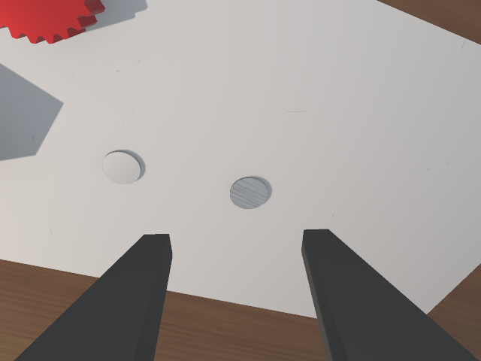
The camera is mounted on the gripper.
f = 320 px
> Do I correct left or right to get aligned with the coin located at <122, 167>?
left
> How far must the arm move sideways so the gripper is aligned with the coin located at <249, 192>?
0.9 cm right
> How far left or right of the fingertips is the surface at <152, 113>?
4.1 cm left
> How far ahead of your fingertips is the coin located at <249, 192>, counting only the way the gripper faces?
9.3 cm
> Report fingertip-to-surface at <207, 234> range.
12.8 cm
